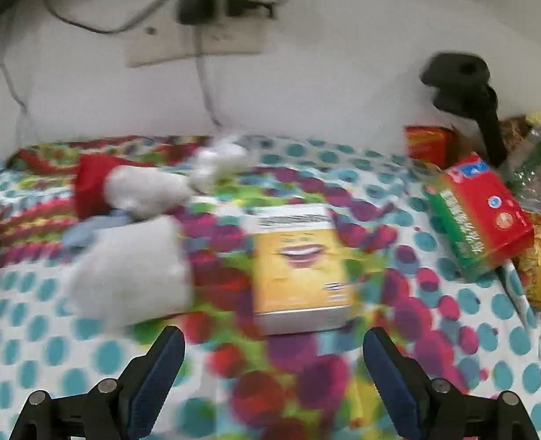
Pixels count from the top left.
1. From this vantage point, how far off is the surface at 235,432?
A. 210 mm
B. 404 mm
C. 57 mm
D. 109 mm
D. 109 mm
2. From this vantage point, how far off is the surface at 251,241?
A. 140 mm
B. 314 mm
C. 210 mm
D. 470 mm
C. 210 mm
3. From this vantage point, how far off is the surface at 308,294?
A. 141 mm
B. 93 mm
A. 141 mm
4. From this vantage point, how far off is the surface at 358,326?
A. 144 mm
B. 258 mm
A. 144 mm
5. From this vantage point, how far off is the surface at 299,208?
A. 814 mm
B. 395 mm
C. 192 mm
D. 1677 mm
C. 192 mm
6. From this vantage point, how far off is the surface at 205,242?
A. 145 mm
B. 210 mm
B. 210 mm
